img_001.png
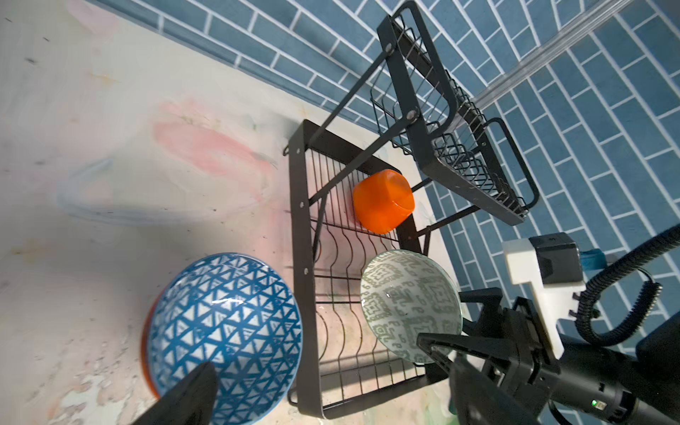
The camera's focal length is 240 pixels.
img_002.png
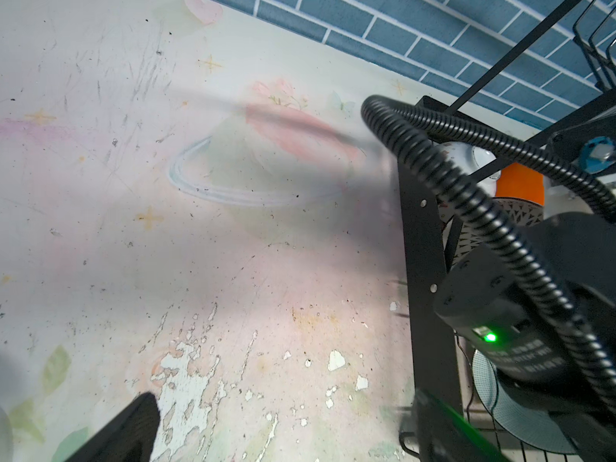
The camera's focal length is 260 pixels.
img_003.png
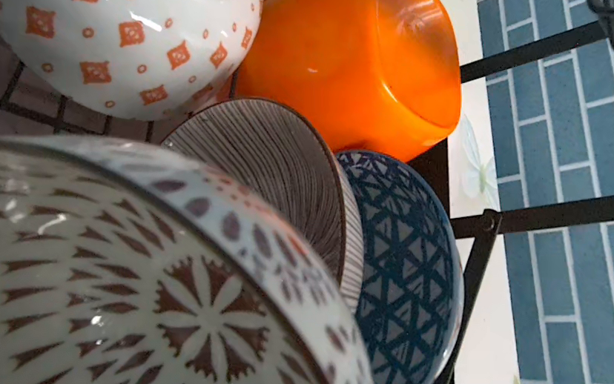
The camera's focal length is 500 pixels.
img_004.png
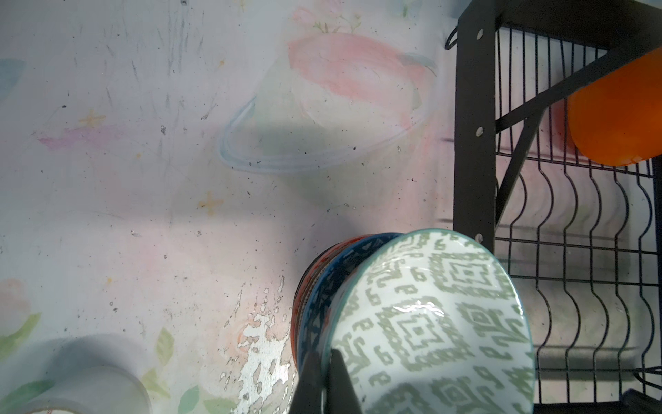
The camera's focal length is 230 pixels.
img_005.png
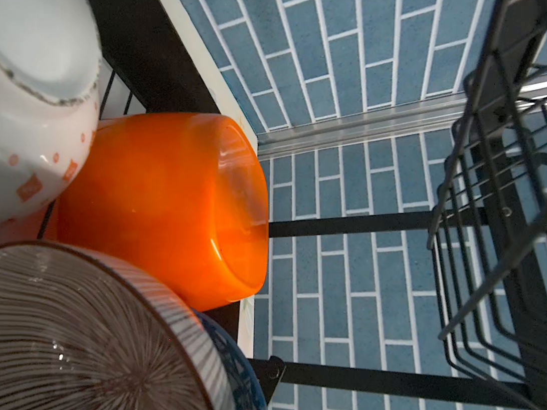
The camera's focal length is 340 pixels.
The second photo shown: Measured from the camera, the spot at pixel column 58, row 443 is 16 cm away.
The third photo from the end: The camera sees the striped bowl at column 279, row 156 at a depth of 20 cm.
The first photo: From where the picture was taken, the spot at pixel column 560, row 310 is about 20 cm away.
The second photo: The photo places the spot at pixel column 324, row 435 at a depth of 24 cm.
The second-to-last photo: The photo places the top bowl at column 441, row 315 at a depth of 15 cm.
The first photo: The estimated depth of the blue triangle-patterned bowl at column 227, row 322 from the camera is 22 cm.
